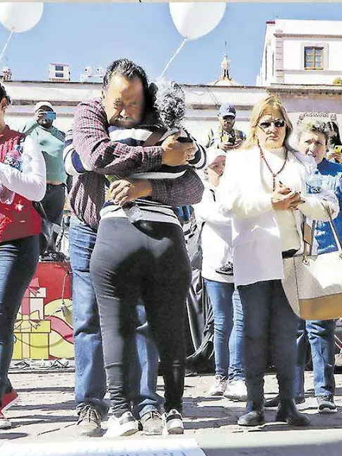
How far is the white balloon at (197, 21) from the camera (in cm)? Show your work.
Edges: (168, 9), (226, 9)
Actual size ≈ 27.3 cm
Apparent size = 226 − 168 = 58 px
Focal length ≈ 970 px
Depth = focal length × actual size ÷ apparent size = 970 × 27.3 ÷ 58 = 456.6 cm
